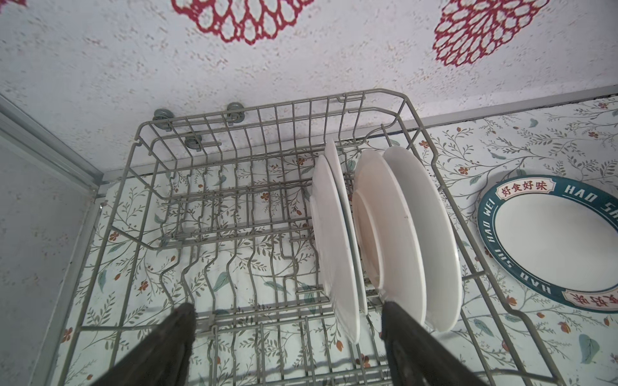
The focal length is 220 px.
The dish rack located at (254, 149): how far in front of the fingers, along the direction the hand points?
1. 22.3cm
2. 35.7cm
2. 35.7cm

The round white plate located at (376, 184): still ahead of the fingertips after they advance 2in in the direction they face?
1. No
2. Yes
2. Yes

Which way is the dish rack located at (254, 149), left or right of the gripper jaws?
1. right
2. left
2. left

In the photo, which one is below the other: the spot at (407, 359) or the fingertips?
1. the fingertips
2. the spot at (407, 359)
2. the spot at (407, 359)

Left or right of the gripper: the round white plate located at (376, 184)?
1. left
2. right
2. right

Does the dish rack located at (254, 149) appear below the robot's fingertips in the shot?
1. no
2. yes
1. no

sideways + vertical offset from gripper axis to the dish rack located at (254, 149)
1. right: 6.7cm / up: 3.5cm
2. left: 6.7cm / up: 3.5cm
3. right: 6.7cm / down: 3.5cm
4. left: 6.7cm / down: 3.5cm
4. left: 6.7cm / down: 3.5cm

